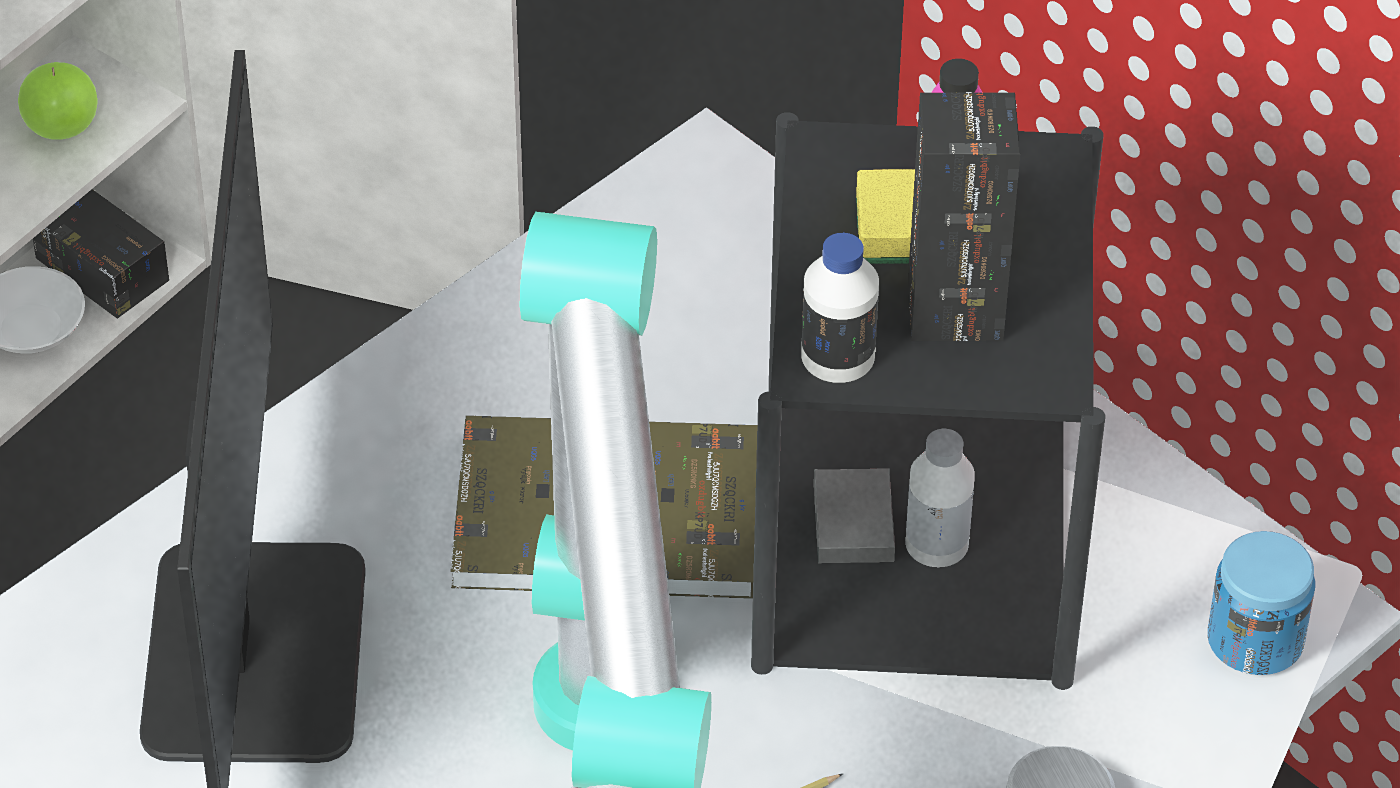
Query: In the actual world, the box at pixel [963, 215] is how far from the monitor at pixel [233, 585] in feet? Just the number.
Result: 2.0
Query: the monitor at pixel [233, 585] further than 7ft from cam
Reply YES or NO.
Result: YES
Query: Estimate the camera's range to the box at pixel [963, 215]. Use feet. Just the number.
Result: 10.3
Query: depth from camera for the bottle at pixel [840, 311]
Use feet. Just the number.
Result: 10.3
